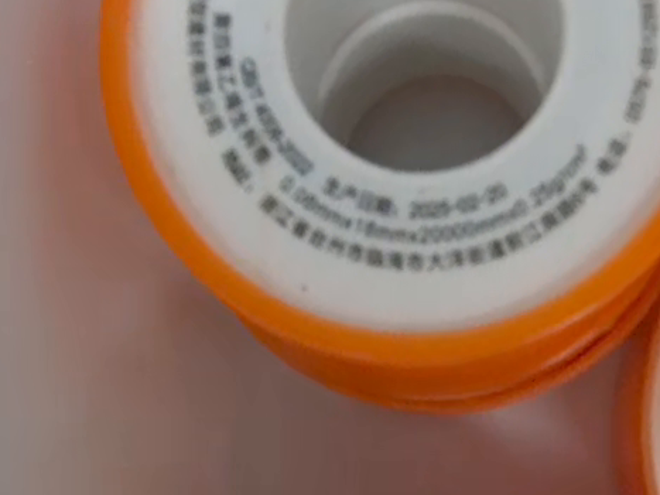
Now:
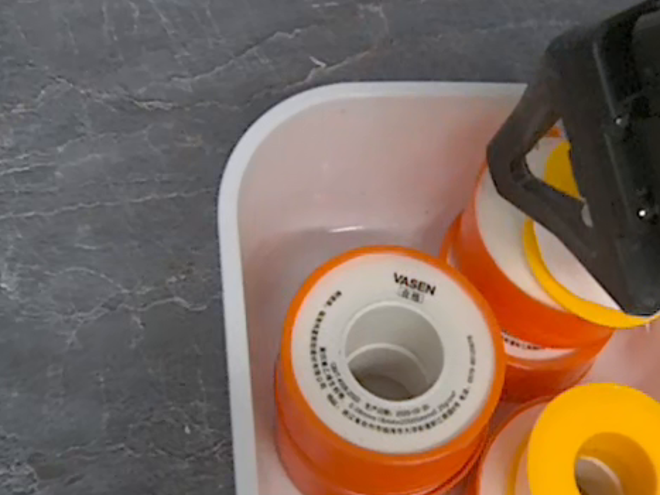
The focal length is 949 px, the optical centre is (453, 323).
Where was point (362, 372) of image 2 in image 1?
[364, 80]
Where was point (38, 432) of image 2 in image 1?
out of view
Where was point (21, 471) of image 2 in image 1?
out of view
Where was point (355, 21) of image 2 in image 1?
out of view
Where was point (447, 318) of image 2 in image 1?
out of view
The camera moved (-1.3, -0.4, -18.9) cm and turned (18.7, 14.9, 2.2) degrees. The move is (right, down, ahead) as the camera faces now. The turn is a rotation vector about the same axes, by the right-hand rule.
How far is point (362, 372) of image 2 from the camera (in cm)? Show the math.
Same point in image 1: (364, 80)
Lens distortion: small, but non-square pixels can throw off triangulation
Depth ≈ 30.3 cm
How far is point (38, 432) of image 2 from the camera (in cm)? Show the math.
Same point in image 1: out of view, so can't triangulate
Depth ≈ 31.0 cm
